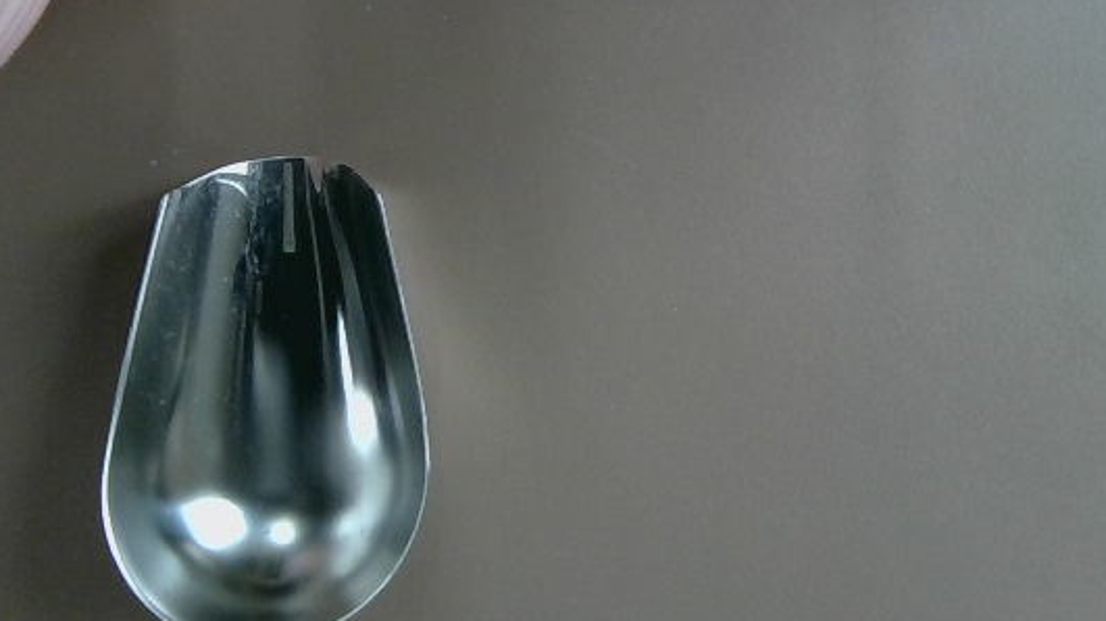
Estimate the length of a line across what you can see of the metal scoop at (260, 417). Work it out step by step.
True size: about 9.5 cm
Opposite edges: (111, 417), (423, 417)
Size in pixels = 423 - 111 = 312 px
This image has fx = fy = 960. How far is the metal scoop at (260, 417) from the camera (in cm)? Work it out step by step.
Depth = focal length * true size / size in pixels = 960 * 9.5 / 312 = 29.2 cm
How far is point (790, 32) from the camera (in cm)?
33.9
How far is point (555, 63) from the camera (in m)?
0.335
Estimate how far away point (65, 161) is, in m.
0.327
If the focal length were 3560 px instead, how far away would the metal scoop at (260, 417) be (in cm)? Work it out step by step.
Depth = focal length * true size / size in pixels = 3560 * 9.5 / 312 = 108.4 cm
